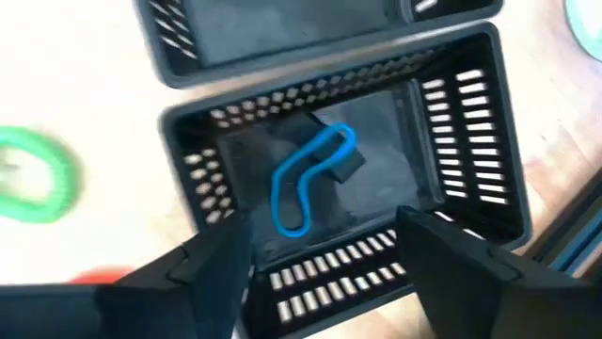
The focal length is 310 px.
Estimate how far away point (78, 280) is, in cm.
16.7
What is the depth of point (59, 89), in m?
0.15
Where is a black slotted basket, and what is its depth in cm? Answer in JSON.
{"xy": [431, 85], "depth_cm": 18.1}
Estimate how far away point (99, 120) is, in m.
0.16
